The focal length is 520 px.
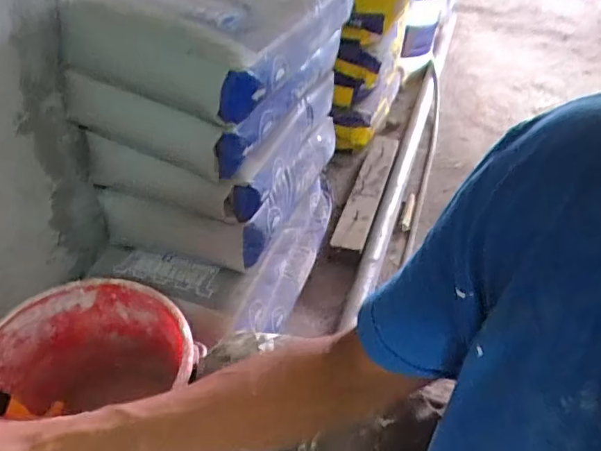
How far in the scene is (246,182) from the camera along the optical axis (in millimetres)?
761

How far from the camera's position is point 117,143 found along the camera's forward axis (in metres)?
0.78

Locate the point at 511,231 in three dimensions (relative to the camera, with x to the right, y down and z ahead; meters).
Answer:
(0.108, 0.003, 0.265)

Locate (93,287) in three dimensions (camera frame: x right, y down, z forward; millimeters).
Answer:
(-290, 87, 722)

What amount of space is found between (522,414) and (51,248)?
2.499ft

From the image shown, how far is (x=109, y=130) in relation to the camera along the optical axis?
2.458ft

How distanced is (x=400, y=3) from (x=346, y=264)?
2.434 feet

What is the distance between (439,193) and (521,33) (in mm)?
1036

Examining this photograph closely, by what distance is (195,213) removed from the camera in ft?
2.57

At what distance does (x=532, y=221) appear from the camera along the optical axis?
0.26 m

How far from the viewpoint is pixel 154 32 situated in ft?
2.17

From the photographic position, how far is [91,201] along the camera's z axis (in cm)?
88.2

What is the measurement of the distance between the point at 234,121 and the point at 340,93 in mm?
617

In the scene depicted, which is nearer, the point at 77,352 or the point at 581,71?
the point at 77,352

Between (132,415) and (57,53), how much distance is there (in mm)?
589

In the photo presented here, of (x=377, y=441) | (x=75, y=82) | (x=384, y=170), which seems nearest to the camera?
(x=377, y=441)

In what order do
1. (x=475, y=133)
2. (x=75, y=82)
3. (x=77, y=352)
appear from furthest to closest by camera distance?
(x=475, y=133) → (x=77, y=352) → (x=75, y=82)

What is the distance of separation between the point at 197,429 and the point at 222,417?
20 millimetres

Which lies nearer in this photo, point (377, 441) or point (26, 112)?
point (377, 441)

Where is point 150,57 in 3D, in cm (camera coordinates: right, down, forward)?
(-21.1, -23.5, 72.5)

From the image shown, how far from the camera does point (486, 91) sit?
1.76 m

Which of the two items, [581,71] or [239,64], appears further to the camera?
[581,71]

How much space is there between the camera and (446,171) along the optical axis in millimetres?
1471
